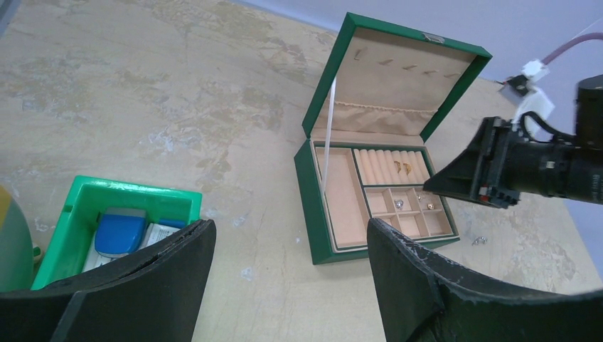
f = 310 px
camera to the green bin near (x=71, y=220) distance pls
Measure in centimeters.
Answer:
approx. 27.7 centimeters
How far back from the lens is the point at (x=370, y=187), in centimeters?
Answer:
approx. 44.8 centimeters
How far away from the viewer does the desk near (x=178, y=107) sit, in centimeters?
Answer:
approx. 45.5 centimeters
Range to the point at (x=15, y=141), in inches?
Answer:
approx. 14.0 inches
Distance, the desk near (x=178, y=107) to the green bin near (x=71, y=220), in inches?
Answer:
approx. 9.0 inches
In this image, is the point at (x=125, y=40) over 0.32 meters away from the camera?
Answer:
yes
